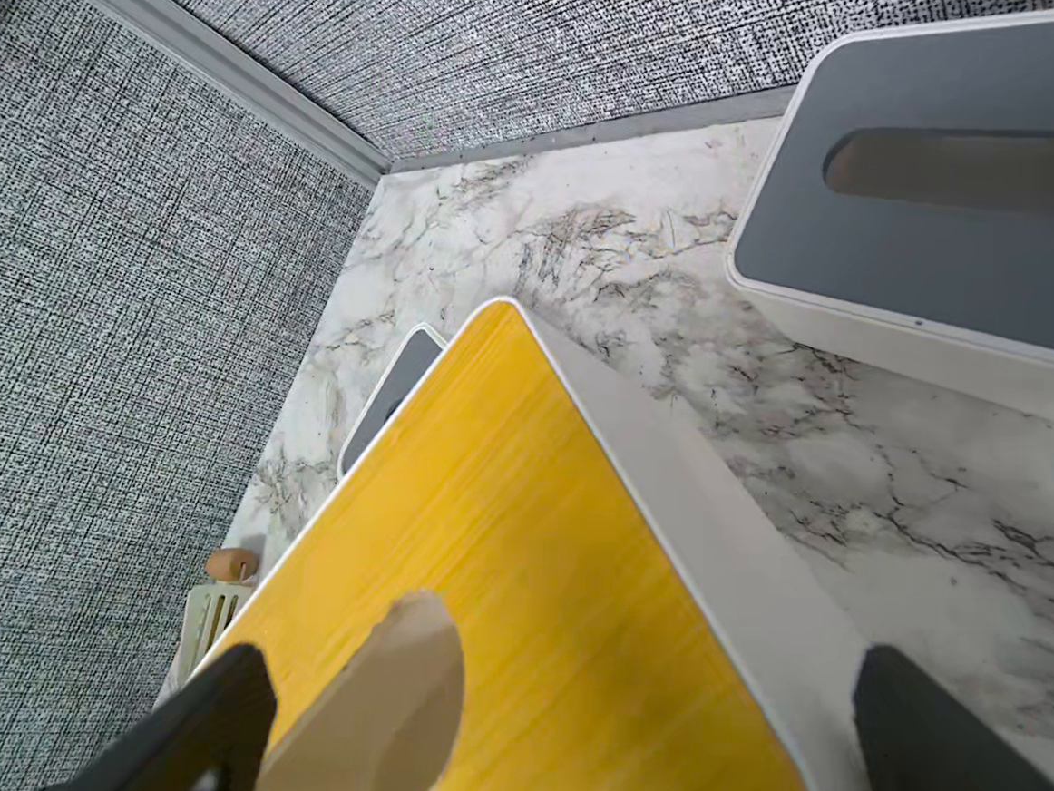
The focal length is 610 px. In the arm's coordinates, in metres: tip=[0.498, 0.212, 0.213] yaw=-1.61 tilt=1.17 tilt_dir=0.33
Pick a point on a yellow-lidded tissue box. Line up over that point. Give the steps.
Yellow-lidded tissue box: at (544, 570)
Spot straight below the gripper: (616, 696)
Error right in the image ≈ -0.015 m
Error up in the image ≈ 0.020 m
Image right, in the arm's axes = (cos(yaw), sin(yaw)) = (cos(-1.61), sin(-1.61)) = (-0.039, -0.999)
Image up, in the arm's axes = (-sin(yaw), cos(yaw)) = (0.999, -0.039)
Move = error right × image right + error up × image up = -0.015 × (-0.039, -0.999) + 0.020 × (0.999, -0.039) = (0.021, 0.014) m
Goal = tip + move = (0.498, 0.212) + (0.021, 0.014) = (0.519, 0.226) m
Distance to move = √(0.021² + 0.014²) = 0.025 m
Lined up before moving (within 0.02 m)? 0.025 ≥ 0.02, so no
